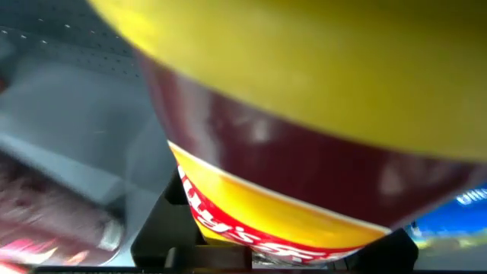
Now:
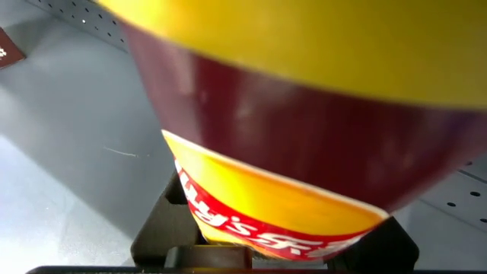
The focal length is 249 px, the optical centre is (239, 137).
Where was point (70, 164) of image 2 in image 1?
[65, 143]
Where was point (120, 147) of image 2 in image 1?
[95, 127]
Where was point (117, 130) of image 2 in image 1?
[90, 118]
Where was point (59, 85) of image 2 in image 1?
[40, 98]
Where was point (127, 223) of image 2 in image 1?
[110, 166]
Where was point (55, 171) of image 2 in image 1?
[57, 149]
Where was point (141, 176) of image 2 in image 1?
[113, 141]
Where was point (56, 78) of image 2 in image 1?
[36, 94]
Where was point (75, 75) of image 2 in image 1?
[49, 89]
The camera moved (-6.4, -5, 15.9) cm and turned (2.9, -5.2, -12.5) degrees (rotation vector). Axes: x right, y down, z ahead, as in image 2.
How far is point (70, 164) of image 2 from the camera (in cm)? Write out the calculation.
Same point in image 1: (65, 143)
Lens distortion: small
Without the rotation = (65, 143) rotated by (-2.9, 5.2, 12.5) degrees = (98, 122)
Parallax in y = 122 - 164 = -42 px
Pixels from centre = 122 - 137 = -15 px
Depth = (focal length * move down - pixels from centre * move ahead) / parallax = (249 * (-5) - (-15) * 15.9) / (-42) = (-1245 - (-238.5)) / (-42) = -1006.5 / (-42) = 24.0 cm
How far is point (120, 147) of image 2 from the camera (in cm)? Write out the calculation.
Same point in image 1: (95, 127)
Lens distortion: small
Without the rotation = (95, 127) rotated by (-2.9, 5.2, 12.5) degrees = (128, 113)
Parallax in y = 113 - 147 = -34 px
Pixels from centre = 113 - 137 = -24 px
Depth = (focal length * move down - pixels from centre * move ahead) / parallax = (249 * (-5) - (-24) * 15.9) / (-34) = (-1245 - (-381.6)) / (-34) = -863.4 / (-34) = 25.4 cm
